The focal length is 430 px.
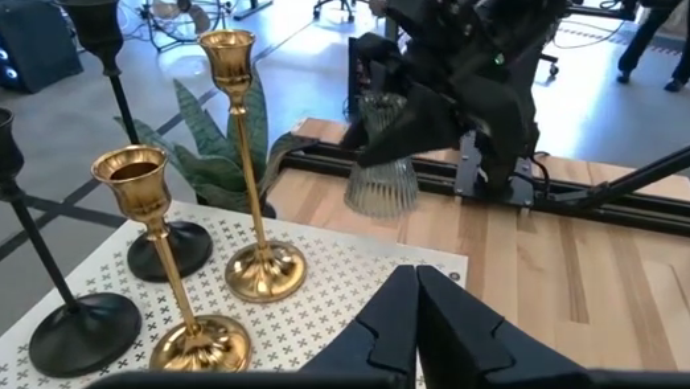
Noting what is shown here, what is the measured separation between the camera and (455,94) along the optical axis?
30.0cm

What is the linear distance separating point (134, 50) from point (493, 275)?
3.914 m

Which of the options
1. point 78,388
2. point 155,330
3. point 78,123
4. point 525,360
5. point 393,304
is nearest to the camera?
point 525,360

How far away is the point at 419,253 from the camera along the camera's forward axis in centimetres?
38.7

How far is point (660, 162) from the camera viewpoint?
58.4cm

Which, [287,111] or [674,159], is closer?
[674,159]

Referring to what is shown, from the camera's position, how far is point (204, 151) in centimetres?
49.3

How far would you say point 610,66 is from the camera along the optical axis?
3585 millimetres

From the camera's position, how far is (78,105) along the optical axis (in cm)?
294.7

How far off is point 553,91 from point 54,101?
3.496 m

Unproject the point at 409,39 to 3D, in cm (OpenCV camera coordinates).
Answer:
(5.1, -12.3, 34.1)

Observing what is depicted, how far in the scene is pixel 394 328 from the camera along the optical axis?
0.070m

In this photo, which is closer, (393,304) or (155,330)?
(393,304)

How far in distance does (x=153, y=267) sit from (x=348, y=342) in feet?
1.087

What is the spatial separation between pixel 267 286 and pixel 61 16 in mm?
3620

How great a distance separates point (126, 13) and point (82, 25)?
4537mm

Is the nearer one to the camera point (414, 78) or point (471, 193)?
point (414, 78)

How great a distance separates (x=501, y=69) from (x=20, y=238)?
7.263ft

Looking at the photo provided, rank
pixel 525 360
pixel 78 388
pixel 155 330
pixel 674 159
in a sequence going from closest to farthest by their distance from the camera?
pixel 525 360 → pixel 78 388 → pixel 155 330 → pixel 674 159

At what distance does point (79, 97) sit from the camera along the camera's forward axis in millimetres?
3037

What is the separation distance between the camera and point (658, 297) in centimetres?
53.5

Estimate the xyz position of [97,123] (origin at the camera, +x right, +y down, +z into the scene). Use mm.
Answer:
(-1510, -429, 2751)

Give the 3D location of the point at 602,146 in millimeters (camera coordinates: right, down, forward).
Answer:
(1584, -298, 2523)
